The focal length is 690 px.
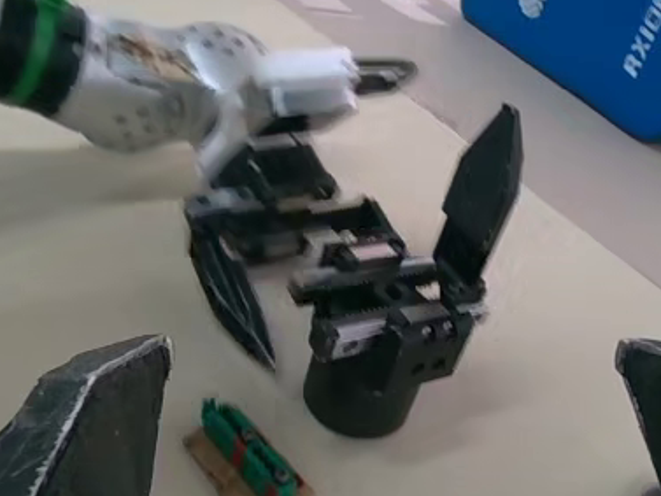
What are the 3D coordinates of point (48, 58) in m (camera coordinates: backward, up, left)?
(-0.315, 0.084, 0.126)

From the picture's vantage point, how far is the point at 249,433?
253 millimetres

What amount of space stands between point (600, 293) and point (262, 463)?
0.834 feet

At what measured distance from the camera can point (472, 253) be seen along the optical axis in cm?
26.2

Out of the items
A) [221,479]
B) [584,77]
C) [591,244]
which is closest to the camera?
[221,479]

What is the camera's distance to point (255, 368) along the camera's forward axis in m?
0.296

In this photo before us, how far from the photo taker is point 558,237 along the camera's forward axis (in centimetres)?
45.6

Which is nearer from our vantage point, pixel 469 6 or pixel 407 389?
pixel 407 389

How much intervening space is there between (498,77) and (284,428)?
1.727 ft

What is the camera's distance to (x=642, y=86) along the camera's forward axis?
63.6 centimetres

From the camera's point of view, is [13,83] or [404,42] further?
[404,42]

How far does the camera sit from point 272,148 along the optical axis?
13.69 inches

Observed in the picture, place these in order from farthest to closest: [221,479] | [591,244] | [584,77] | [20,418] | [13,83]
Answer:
[584,77]
[591,244]
[13,83]
[221,479]
[20,418]

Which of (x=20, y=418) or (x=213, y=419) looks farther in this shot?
(x=213, y=419)

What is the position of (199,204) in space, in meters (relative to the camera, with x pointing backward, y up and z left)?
(-0.330, 0.020, 0.062)

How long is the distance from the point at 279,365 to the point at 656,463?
220 millimetres

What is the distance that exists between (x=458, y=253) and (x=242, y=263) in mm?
108

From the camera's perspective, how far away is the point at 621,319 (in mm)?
390

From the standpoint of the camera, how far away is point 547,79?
2.396ft

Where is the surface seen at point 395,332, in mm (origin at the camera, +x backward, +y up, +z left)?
(-247, -30, -24)

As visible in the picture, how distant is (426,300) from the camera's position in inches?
10.26

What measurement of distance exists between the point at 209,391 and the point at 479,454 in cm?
11.6

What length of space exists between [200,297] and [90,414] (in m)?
0.253
